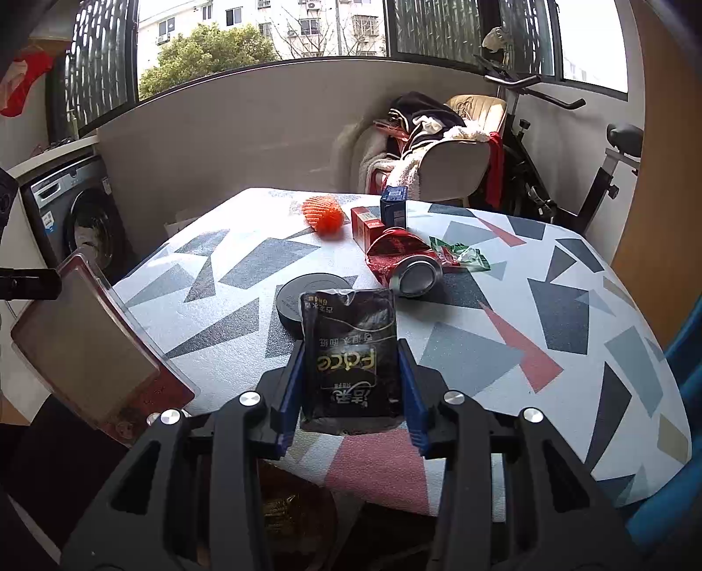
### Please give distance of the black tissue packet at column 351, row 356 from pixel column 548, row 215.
roughly 97.4 cm

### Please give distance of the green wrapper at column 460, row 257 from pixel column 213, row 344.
roughly 35.5 cm

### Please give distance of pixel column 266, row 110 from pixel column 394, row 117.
roughly 59.8 cm

